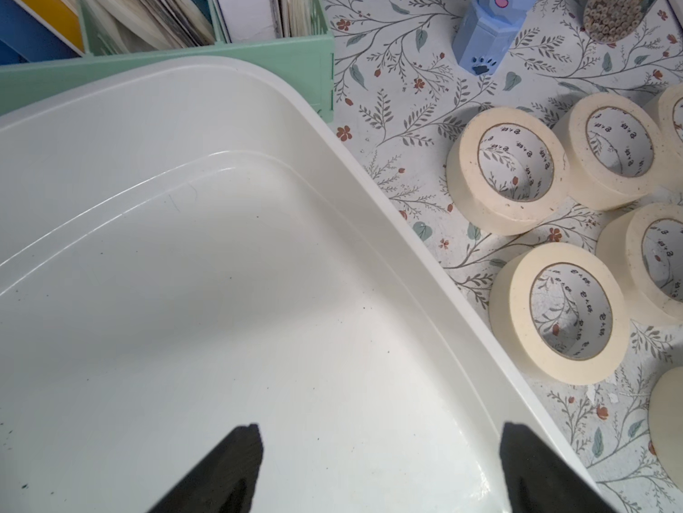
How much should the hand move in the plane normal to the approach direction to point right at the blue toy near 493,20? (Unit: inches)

The gripper should go 4.7 inches right and 6.2 inches up.

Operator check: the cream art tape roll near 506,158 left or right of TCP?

Confirmed: right.

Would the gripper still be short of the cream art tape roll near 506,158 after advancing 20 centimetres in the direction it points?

Yes.

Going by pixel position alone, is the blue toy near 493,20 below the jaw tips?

No.

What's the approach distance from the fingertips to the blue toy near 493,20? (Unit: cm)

Looks like 32.0 centimetres.

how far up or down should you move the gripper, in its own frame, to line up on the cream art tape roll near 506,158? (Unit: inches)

Go 1.4 inches up.

